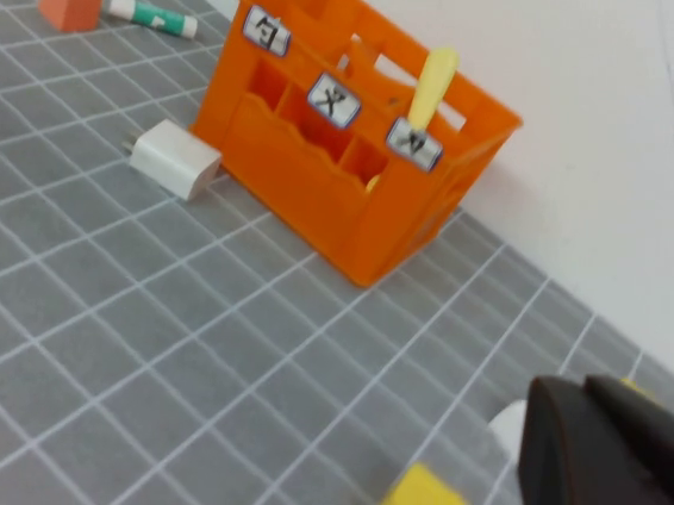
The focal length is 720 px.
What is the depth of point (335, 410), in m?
0.432
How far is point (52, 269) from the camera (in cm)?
42.0
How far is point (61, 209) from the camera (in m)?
0.458
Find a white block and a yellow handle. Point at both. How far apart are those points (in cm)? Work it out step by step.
White block: pixel (167, 153), depth: about 50.4 cm
Yellow handle: pixel (442, 63), depth: about 47.4 cm
Difference in the image plane: about 19.3 cm
Depth difference = 50.4 - 47.4 = 3.0 cm
Total distance = sqrt(difference in the image plane^2 + depth difference^2) = sqrt(19.3^2 + 3.0^2) = 19.5 cm
